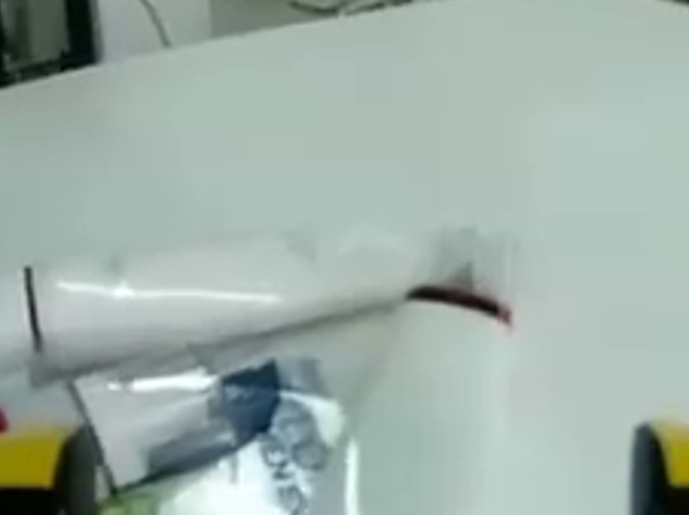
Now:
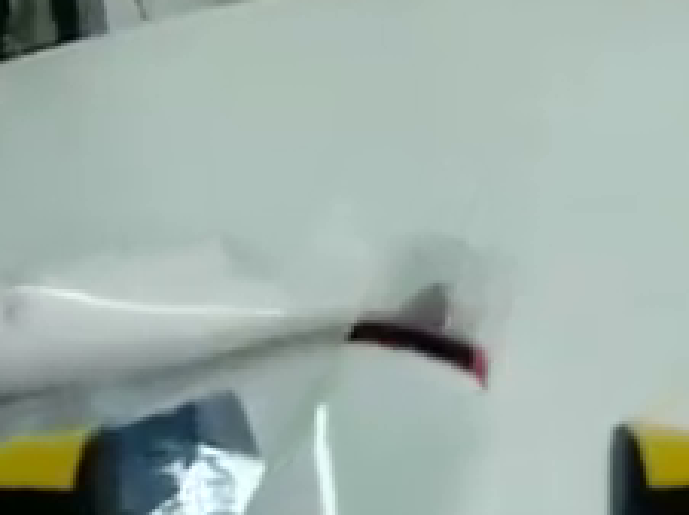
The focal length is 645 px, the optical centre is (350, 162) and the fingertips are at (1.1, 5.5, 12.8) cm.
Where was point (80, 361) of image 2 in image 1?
[180, 326]
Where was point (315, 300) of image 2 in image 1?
[369, 282]
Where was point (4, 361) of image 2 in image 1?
[117, 326]
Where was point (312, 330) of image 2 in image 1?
[371, 303]
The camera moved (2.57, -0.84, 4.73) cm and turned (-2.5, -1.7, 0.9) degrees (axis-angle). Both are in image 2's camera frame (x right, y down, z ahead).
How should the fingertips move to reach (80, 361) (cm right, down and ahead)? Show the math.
Match in image 1: (180, 326)
Lens distortion: too large to triangulate
Estimated depth ≈ 16.5 cm
Right of the camera ≈ -7.6 cm
Down from the camera ≈ 5.6 cm
From the fingertips = (right, down, depth) − fingertips = (-7.6, 5.6, 16.5) − (1.1, 5.5, 12.8) = (-8.7, 0.1, 3.7) cm
Would closing now pinch that exact spot? no
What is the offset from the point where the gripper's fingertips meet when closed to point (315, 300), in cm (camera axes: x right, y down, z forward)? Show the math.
Match in image 1: (369, 282)
Lens distortion: small
Corrected for the turn = (369, 282) rotated by (2.5, 1.7, -0.9) degrees = (390, 253)
Shift in x = 390 − 315 = 75 px
Pixels from centre = 390 − 350 = 40 px
Depth = (focal length × move right − pixels from centre × move ahead) ÷ shift = (645 × 2.57 − 40 × 4.73) ÷ 75 = (1657.65 − 189.2) ÷ 75 = 1468.45 ÷ 75 = 19.6 cm
Right of the camera = (x − centre x) × depth ÷ focal length = (315 − 350) × 19.6 ÷ 645 = -1.1 cm
Down from the camera = (y − centre y) × depth ÷ focal length = (300 − 162) × 19.6 ÷ 645 = 4.2 cm
From the fingertips = (right, down, depth) − fingertips = (-1.1, 4.2, 19.6) − (1.1, 5.5, 12.8) = (-2.2, -1.3, 6.8) cm
Would closing now pinch that exact spot? no
